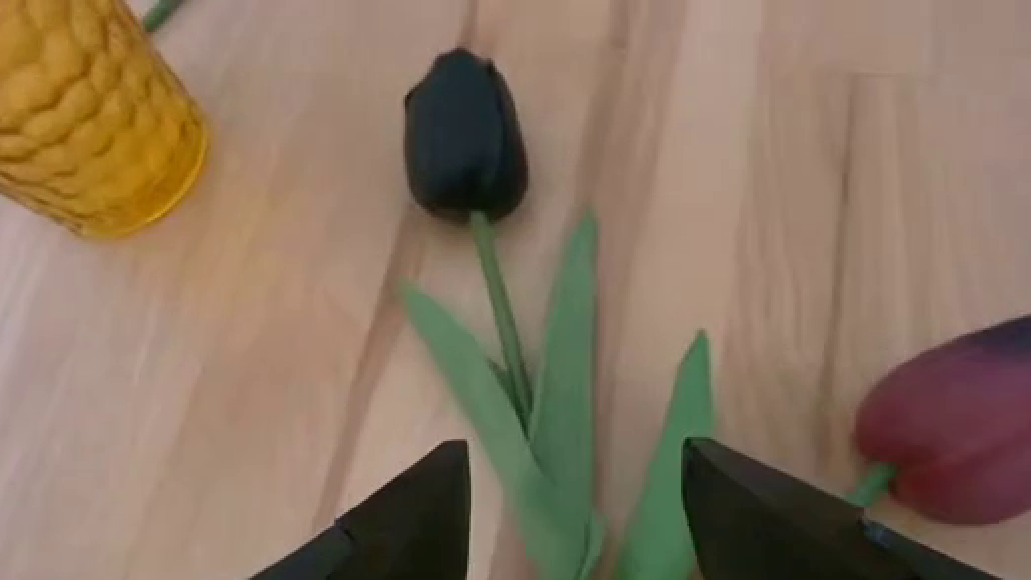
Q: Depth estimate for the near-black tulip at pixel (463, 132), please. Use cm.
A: 16.3cm.
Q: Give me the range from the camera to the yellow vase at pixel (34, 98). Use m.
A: 0.156m.
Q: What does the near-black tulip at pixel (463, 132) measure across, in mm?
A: 31mm.
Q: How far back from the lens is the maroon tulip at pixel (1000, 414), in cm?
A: 11.6cm.
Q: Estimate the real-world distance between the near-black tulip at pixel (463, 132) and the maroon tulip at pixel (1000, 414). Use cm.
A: 13.1cm.
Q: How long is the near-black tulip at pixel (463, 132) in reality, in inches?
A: 1.8in.
